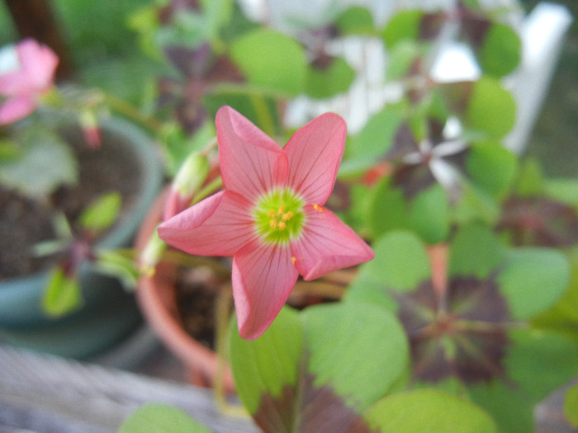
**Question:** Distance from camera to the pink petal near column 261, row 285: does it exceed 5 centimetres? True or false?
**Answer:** True.

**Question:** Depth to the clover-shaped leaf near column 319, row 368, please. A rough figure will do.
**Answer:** The camera is 9 centimetres from the clover-shaped leaf near column 319, row 368.

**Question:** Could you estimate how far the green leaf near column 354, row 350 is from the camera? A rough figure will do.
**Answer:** About 9 centimetres from the camera.

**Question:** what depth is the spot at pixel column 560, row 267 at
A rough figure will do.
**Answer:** It's 10 centimetres away.

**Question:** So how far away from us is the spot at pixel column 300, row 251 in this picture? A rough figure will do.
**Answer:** That's 8 centimetres.

